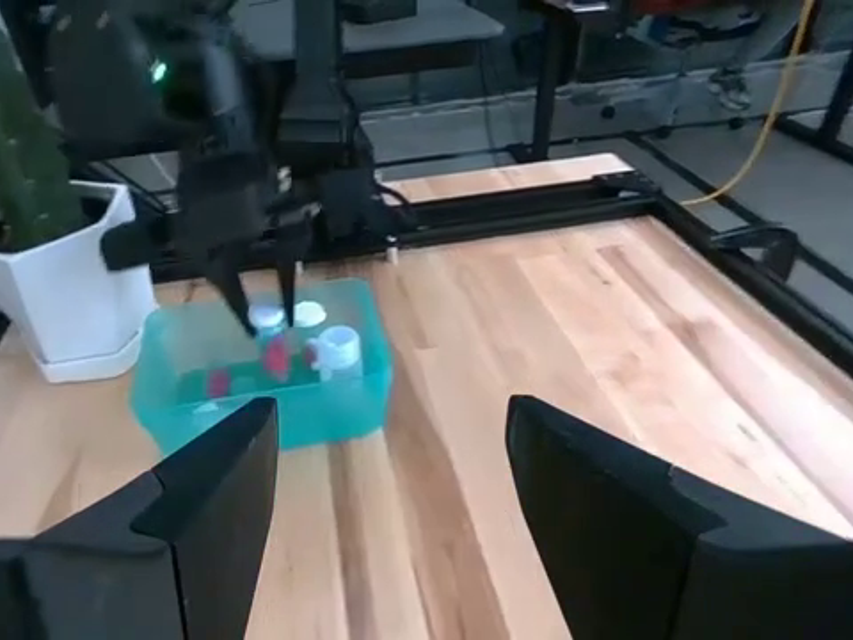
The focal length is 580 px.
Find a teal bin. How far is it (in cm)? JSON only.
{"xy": [198, 344], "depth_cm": 48.1}
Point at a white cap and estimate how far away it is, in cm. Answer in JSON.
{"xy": [308, 310], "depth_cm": 46.6}
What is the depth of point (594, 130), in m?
2.987
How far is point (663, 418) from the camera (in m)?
0.420
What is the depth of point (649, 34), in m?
2.611
